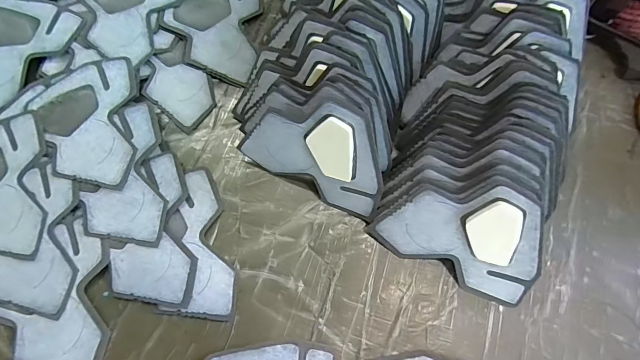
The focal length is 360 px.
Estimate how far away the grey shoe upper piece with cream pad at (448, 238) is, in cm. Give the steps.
Edges: (378, 214), (529, 288)
True span ~ 13.0 cm
Span in pixels = sqrt((529 - 378)**2 + (288 - 214)**2) = 168 px
Depth = focal length * true span / span in pixels = 360 * 13.0 / 168 = 27.9 cm
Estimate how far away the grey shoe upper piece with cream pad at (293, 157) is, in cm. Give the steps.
Edges: (247, 134), (375, 207)
True span ~ 11.8 cm
Span in pixels = sqrt((375 - 247)**2 + (207 - 134)**2) = 147 px
Depth = focal length * true span / span in pixels = 360 * 11.8 / 147 = 28.9 cm
